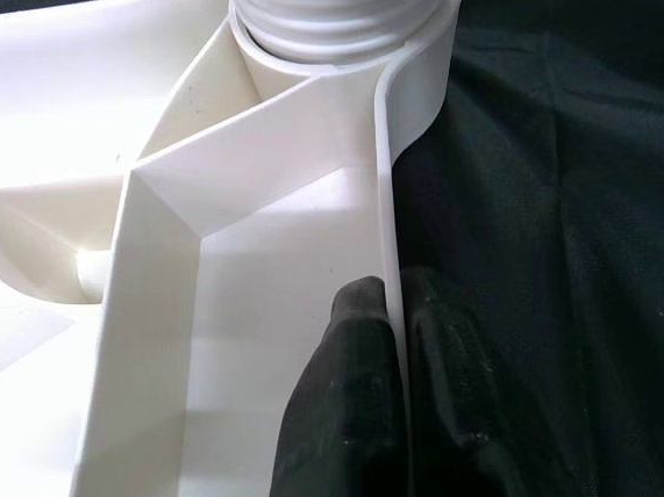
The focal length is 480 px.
From the lens, the spot at pixel (598,70) is about 127 mm away.
From the lens, the threaded socket at (337,16) is about 97 mm away.
From the lens, the spot at pixel (425,359) is about 65 mm away.
From the lens, the spot at pixel (411,377) is about 69 mm away.
From the lens, the spot at pixel (244,425) is about 115 mm away.
From the lens, the spot at pixel (533,119) is about 124 mm away.
